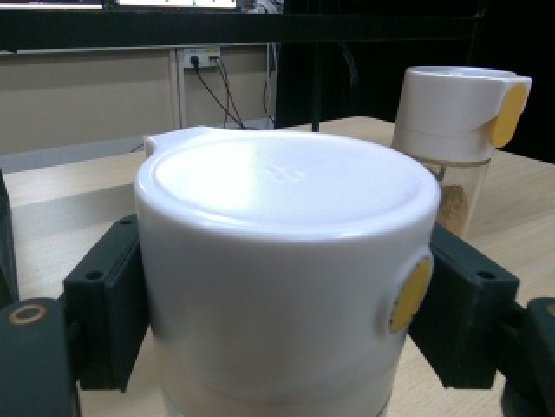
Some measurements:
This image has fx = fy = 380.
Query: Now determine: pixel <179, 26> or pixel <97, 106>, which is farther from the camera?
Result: pixel <97, 106>
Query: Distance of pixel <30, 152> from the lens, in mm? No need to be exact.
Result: 1237 millimeters
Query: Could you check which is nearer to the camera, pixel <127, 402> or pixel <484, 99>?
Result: pixel <127, 402>
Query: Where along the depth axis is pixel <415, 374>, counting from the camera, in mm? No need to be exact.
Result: 201 millimeters
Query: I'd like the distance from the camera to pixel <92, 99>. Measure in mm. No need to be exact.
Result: 1297 millimeters
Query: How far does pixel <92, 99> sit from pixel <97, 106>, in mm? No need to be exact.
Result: 30 millimeters
